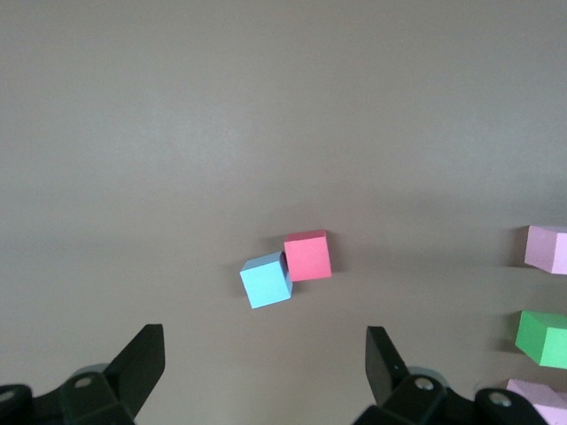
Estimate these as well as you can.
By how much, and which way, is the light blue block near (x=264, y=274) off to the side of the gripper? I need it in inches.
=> Left: 0.9 inches
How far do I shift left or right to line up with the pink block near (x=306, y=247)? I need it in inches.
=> Right: 1.5 inches
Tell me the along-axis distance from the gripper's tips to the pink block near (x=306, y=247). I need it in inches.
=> 12.8 inches
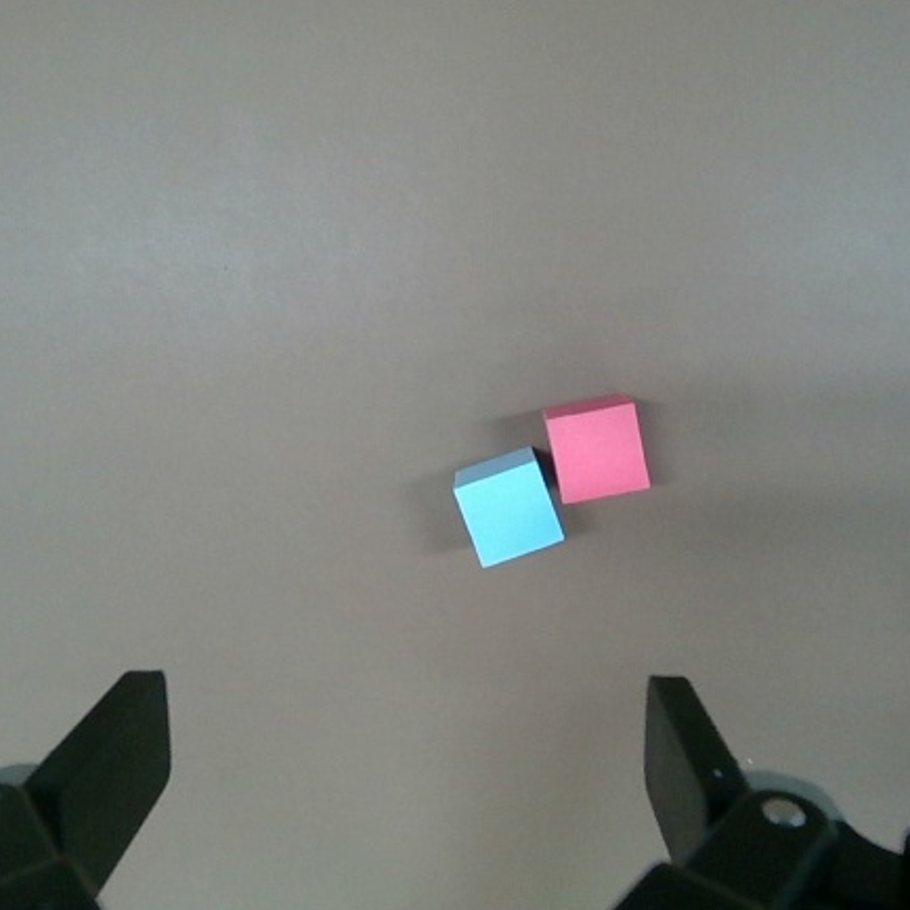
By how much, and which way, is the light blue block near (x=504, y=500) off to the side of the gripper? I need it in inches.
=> Right: 1.6 inches
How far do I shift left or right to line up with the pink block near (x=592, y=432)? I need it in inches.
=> Right: 3.9 inches
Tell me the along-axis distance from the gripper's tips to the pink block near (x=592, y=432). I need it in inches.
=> 15.1 inches
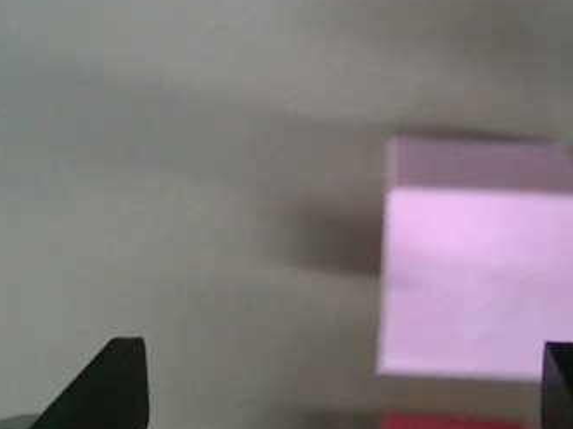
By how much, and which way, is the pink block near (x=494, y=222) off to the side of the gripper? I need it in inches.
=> Right: 1.6 inches
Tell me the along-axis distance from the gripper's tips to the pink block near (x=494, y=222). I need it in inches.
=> 1.2 inches
